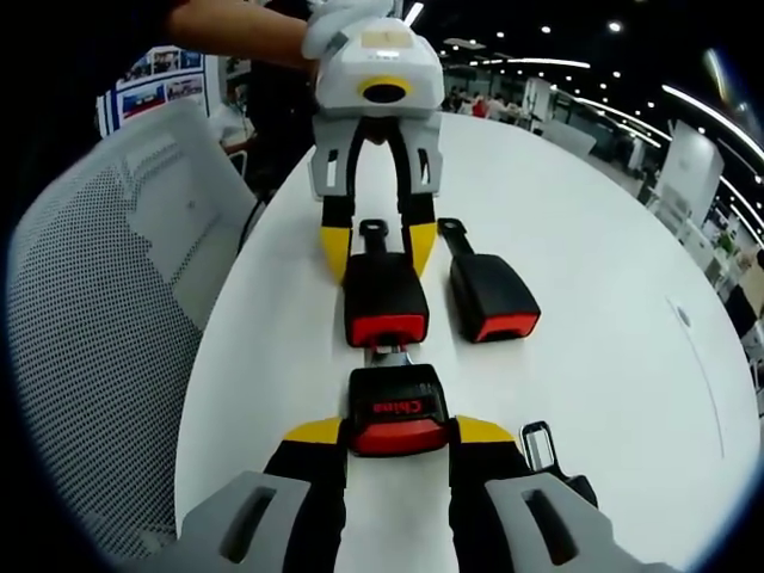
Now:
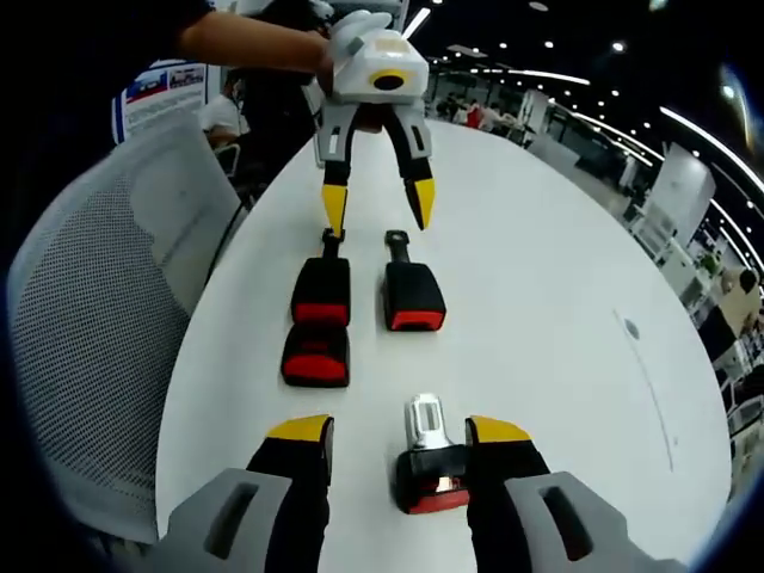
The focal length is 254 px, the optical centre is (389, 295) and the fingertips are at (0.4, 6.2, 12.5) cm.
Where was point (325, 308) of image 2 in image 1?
[394, 322]
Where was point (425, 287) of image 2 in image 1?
[509, 284]
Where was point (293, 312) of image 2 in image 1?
[347, 329]
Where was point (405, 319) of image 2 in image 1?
[493, 327]
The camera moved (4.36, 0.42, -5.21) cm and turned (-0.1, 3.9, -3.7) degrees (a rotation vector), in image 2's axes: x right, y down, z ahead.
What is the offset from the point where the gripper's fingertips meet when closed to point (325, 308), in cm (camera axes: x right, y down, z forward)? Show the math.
Same point in image 1: (394, 322)
Lens distortion: small
Without the rotation = (394, 322) rotated by (0.1, -3.9, 3.7) degrees = (375, 321)
Shift in x = 375 − 325 = 50 px
Pixels from centre = 375 − 389 = -14 px
Depth = (focal length × move right − pixels from centre × move ahead) / shift = (254 × 4.36 − (-14) × (-5.21)) / 50 = (1107.44 − 72.94) / 50 = 1034.5 / 50 = 20.7 cm
Right of the camera ≈ -5.4 cm
Down from the camera ≈ 1.1 cm
From the fingertips = (right, down, depth) − fingertips = (-5.4, 1.1, 20.7) − (0.4, 6.2, 12.5) = (-5.8, -5.1, 8.2) cm
Between the fingers? no
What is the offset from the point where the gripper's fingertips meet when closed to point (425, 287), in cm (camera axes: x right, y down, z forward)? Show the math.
Same point in image 1: (509, 284)
Lens distortion: too large to triangulate
Estimated depth ≈ 22.8 cm
Right of the camera = (x − centre x) × depth / focal length = (425 − 389) × 22.8 / 254 = 3.2 cm
Down from the camera = (y − centre y) × depth / focal length = (287 − 295) × 22.8 / 254 = -0.7 cm
From the fingertips = (right, down, depth) − fingertips = (3.2, -0.7, 22.8) − (0.4, 6.2, 12.5) = (2.8, -6.9, 10.3) cm
Between the fingers? no
